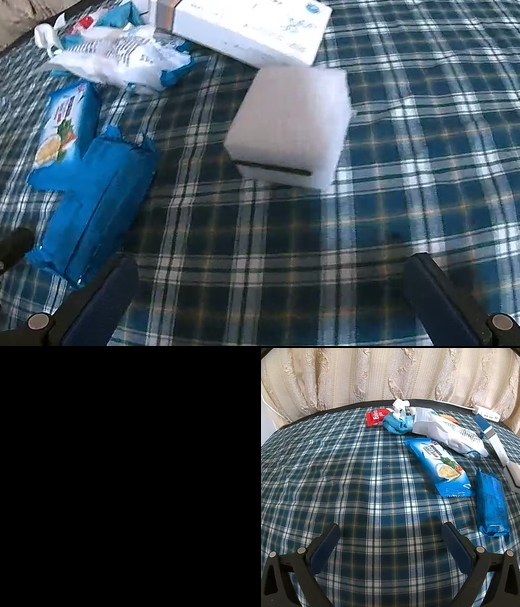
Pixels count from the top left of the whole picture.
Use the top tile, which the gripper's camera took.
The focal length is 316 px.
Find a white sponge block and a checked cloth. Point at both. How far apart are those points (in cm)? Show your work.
White sponge block: pixel (290, 130), depth: about 12.8 cm
Checked cloth: pixel (372, 301), depth: about 10.9 cm
Gap in the image plane: about 7.4 cm
Depth gap = 12.8 - 10.9 = 1.9 cm
Total distance = sqrt(gap in the image plane^2 + depth gap^2) = sqrt(7.4^2 + 1.9^2) = 7.6 cm
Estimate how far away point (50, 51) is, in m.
0.222
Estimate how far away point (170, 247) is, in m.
0.143
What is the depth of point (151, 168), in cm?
15.7
